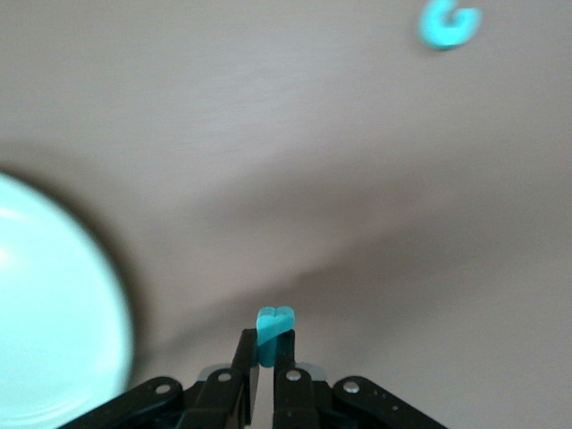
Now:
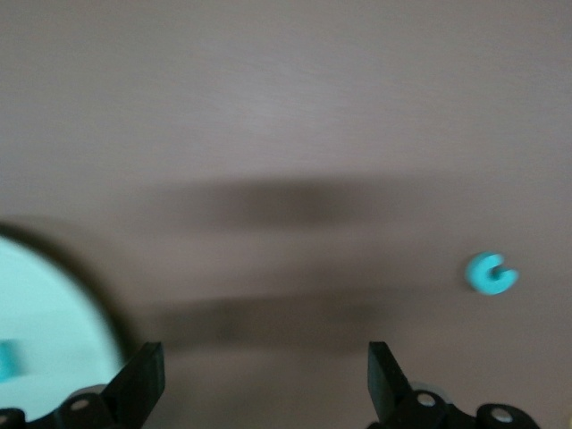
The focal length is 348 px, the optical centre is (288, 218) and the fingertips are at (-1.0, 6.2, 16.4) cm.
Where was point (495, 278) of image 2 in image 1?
[455, 25]
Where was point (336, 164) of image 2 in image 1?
out of view
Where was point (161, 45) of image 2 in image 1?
out of view
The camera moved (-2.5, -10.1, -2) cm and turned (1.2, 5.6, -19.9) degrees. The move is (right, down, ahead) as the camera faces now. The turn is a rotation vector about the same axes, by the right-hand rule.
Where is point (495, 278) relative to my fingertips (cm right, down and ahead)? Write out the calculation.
Match in image 1: (455, 25)
Lens distortion: small
Corrected for the turn = (455, 25) rotated by (-1.2, -5.6, 19.9) degrees = (465, 102)
Parallax in y = 102 - 278 = -176 px
Pixels from centre = 102 - 218 = -116 px
Depth = (focal length * move down - pixels from centre * move ahead) / parallax = (348 * (-10.1) - (-116) * (-2)) / (-176) = (-3514.8 - 232) / (-176) = -3746.8 / (-176) = 21.3 cm
Right of the camera = (x - centre x) * depth / focal length = (495 - 288) * 21.3 / 348 = 12.7 cm
Down from the camera = (y - centre y) * depth / focal length = (278 - 218) * 21.3 / 348 = 3.7 cm
From the fingertips = (right, down, depth) - fingertips = (12.7, 3.7, 21.3) - (-1.0, 6.2, 16.4) = (13.7, -2.5, 4.9) cm
Between the fingers? no
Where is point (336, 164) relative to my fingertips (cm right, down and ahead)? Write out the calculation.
Match in image 1: out of view, so can't triangulate
Depth by eye ~ 20.3 cm
Right of the camera = (x - centre x) * depth / focal length = (336 - 288) * 20.3 / 348 = 2.8 cm
Down from the camera = (y - centre y) * depth / focal length = (164 - 218) * 20.3 / 348 = -3.1 cm
From the fingertips = (right, down, depth) - fingertips = (2.8, -3.1, 20.3) - (-1.0, 6.2, 16.4) = (3.8, -9.3, 3.9) cm
Between the fingers? no
